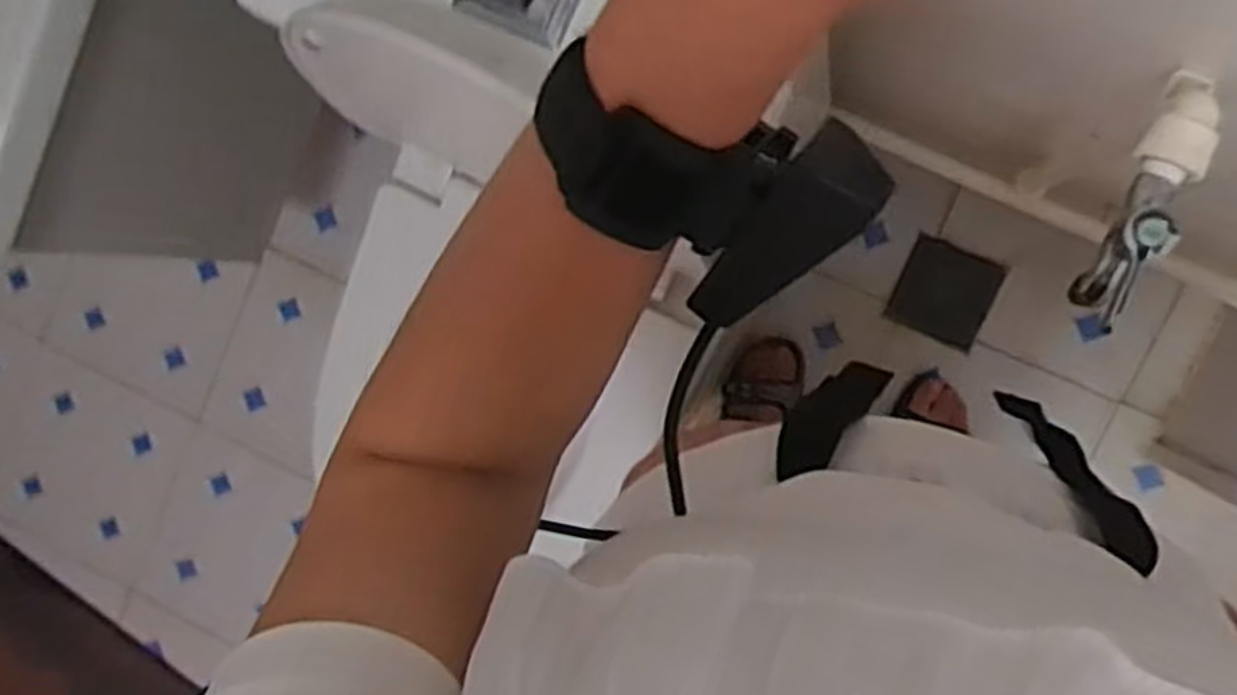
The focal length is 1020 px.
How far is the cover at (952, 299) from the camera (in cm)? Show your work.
Edges: (900, 271), (990, 311)
Actual size: about 13.2 cm
Apparent size = sqrt((990 - 900)^2 + (311 - 271)^2) = 98 px
Distance from the camera = focal length * actual size / apparent size = 1020 * 13.2 / 98 = 137.4 cm
